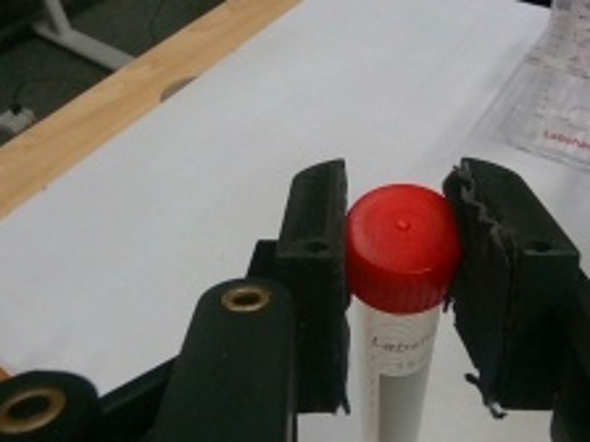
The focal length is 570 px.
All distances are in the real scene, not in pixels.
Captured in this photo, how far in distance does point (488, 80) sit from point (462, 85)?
0.02 meters

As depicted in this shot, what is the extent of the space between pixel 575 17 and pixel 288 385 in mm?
331

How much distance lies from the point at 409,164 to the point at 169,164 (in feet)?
0.55

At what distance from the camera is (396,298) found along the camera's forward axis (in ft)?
0.29

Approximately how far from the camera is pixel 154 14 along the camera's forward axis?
185.8 centimetres

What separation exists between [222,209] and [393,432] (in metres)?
0.25

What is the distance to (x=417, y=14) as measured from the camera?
1.710 ft

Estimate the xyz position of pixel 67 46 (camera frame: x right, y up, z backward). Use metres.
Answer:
(-0.661, 0.514, -1.711)

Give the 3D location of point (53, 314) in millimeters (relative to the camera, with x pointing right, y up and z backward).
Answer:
(-133, -52, -335)

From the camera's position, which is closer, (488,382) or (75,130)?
(488,382)

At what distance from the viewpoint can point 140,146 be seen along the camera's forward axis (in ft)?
1.41

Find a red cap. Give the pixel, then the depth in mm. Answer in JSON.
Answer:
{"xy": [396, 243], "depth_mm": 86}

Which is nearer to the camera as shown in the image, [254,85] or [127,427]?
[127,427]

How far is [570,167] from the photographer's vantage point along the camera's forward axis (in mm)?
368

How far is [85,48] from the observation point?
5.516ft

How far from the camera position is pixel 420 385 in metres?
0.12

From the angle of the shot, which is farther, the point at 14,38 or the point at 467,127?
the point at 14,38

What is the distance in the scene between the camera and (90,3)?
6.410ft
